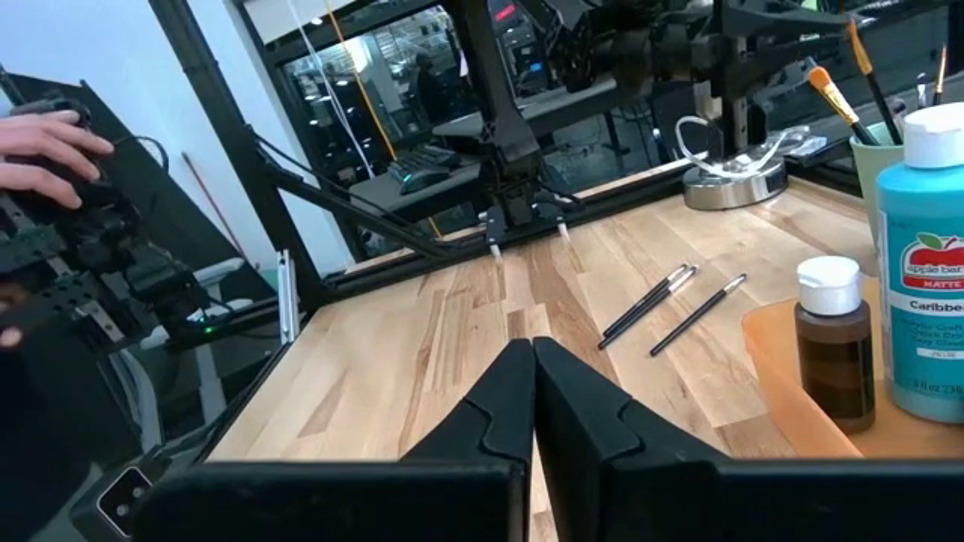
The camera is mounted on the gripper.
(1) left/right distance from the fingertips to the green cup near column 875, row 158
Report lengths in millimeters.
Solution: right: 275 millimeters
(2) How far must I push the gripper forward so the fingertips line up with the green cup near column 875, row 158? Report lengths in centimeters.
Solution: 27.3 centimeters
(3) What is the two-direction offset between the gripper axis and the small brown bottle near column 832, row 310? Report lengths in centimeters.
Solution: right: 16.2 centimeters; down: 5.0 centimeters
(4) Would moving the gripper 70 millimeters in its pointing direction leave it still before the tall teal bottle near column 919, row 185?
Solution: yes
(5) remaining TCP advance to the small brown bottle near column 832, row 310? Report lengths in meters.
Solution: 0.128 meters
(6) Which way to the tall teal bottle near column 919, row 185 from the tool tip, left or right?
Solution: right
